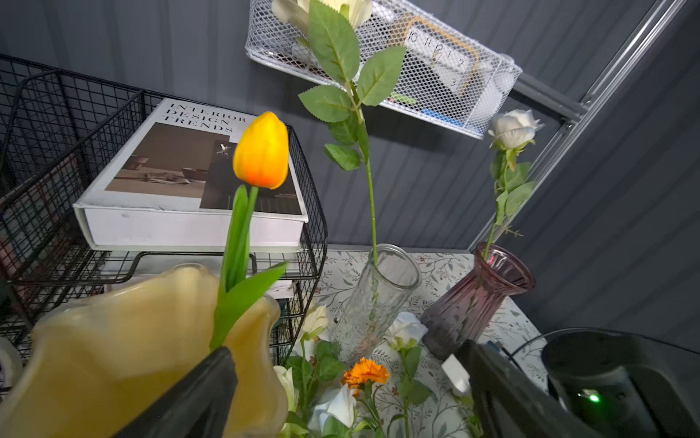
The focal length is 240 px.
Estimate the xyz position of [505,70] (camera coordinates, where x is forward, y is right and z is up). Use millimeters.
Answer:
(375, 238, 213)

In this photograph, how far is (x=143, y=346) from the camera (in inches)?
7.48

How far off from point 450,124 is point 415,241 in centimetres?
40.2

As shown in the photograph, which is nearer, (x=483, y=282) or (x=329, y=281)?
(x=483, y=282)

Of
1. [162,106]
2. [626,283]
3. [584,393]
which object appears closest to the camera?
[584,393]

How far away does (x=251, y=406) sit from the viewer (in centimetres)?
15.4

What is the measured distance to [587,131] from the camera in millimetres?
603

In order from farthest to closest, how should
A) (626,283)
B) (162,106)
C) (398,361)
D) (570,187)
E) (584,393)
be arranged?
1. (570,187)
2. (626,283)
3. (398,361)
4. (162,106)
5. (584,393)

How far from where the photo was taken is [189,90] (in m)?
0.372

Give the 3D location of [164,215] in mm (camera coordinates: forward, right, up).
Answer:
(199, -151, 3)

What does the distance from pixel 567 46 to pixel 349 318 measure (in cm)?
65.2

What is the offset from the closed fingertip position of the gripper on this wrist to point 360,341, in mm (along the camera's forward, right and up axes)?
(283, 17, -126)

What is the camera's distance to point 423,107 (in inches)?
14.14

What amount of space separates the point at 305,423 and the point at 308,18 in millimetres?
403

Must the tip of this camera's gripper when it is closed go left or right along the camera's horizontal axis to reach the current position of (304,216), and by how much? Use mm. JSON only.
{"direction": "left", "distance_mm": 45}

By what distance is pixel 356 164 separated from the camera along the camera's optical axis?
28.0cm

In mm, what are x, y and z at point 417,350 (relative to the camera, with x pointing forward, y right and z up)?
(446, 124, -223)

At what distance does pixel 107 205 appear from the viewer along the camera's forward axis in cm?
18.2

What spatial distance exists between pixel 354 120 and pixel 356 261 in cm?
39.9

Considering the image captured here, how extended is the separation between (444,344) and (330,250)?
30.6 centimetres

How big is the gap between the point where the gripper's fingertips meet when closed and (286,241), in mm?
175

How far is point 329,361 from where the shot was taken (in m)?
0.378

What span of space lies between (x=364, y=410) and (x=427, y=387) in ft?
0.426

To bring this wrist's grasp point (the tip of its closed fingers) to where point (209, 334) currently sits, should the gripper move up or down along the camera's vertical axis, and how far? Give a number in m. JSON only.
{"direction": "down", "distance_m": 0.041}

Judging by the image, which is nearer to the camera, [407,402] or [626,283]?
[407,402]

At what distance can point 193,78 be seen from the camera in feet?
1.198

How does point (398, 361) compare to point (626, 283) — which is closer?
point (398, 361)
